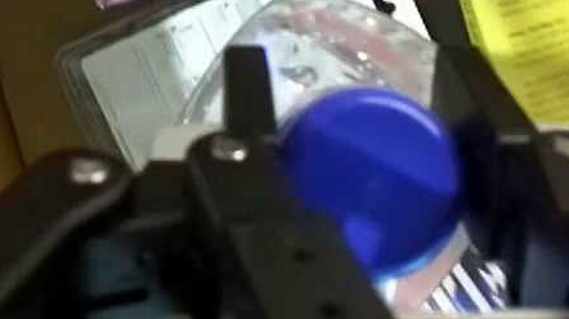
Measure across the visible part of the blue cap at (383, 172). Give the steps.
True span ≈ 2.9 cm
Endpoints: (317, 100), (446, 242)
Span in the image = √((446 − 317)² + (242 − 100)²) = 192 px
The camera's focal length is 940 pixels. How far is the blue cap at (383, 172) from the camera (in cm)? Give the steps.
Distance = focal length × true span / span in the image = 940 × 2.9 / 192 = 14.2 cm
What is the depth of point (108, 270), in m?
0.116
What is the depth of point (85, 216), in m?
0.111
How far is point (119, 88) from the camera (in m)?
0.478
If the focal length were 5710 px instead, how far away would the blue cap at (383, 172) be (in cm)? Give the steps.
Distance = focal length × true span / span in the image = 5710 × 2.9 / 192 = 86.2 cm
